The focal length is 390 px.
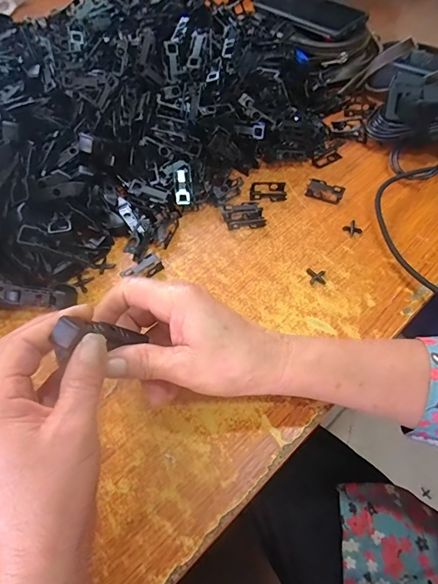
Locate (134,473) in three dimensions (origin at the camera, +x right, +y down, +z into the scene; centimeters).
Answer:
(-6.1, 13.1, 28.2)

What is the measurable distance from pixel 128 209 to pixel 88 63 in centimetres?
18.8

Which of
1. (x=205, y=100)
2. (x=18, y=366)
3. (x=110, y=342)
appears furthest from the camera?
(x=205, y=100)

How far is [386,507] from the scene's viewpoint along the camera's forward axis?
37.9cm

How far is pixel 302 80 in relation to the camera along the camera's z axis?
20.61 inches

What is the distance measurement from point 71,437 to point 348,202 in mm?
359

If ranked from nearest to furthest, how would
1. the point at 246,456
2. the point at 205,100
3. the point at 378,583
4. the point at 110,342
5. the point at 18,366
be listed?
the point at 18,366 < the point at 110,342 < the point at 246,456 < the point at 378,583 < the point at 205,100

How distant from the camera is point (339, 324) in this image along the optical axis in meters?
0.347

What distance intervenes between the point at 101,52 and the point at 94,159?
129 millimetres

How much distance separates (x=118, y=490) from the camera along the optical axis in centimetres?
27.6

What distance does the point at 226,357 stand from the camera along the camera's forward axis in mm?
249

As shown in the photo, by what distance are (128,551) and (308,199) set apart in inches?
14.27

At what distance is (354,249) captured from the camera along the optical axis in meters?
0.395

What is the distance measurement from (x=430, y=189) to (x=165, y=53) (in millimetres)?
329

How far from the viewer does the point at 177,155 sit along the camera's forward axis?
0.431m

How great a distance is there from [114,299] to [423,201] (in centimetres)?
35.5

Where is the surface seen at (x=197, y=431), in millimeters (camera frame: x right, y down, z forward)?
(-16, 106, 298)

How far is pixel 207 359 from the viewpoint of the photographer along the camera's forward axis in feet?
0.813

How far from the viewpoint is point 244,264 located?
387 mm

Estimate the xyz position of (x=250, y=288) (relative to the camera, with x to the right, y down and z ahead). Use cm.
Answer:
(3.0, -0.4, 37.1)

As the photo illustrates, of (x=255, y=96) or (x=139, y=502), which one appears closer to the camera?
(x=139, y=502)

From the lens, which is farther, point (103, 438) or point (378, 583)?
point (378, 583)
